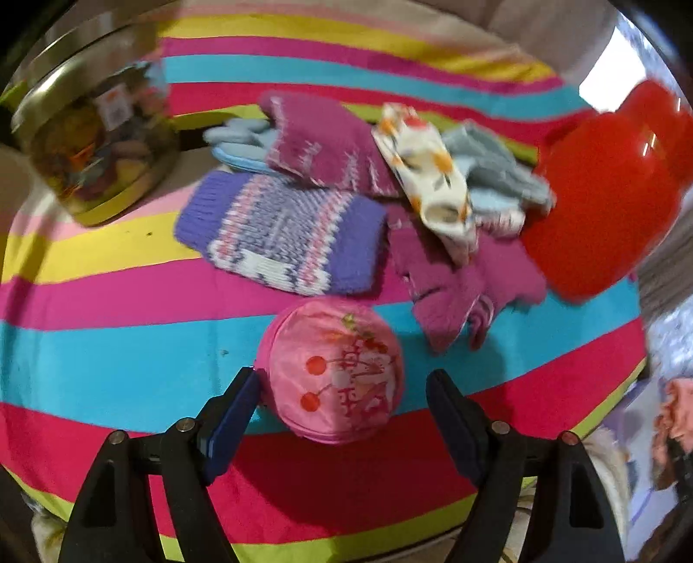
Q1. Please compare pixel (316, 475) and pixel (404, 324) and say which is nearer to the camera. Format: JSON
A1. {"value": "pixel (316, 475)"}

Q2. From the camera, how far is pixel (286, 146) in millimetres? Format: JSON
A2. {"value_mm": 133}

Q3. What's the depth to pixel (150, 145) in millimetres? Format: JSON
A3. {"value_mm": 141}

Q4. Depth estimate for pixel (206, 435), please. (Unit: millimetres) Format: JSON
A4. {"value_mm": 65}

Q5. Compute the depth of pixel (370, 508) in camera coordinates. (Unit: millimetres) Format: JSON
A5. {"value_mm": 109}

